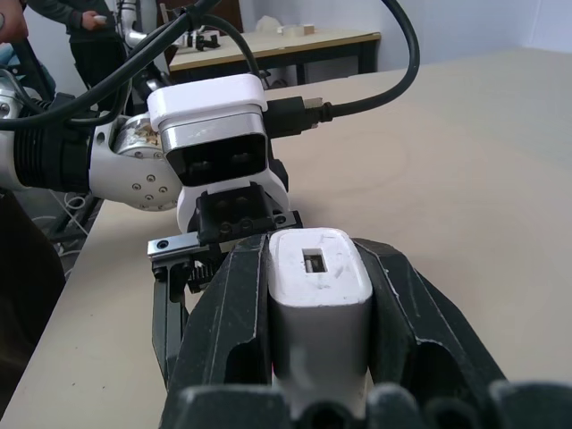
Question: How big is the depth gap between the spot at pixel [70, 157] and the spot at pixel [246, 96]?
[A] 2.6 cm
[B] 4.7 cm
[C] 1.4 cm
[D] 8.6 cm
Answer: [D]

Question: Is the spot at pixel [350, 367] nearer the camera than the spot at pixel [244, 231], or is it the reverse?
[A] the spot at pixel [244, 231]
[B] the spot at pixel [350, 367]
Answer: [B]

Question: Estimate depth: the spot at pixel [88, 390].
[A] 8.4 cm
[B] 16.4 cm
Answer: [B]

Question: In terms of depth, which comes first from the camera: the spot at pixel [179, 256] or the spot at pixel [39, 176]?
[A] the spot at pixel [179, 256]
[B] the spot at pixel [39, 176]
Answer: [A]

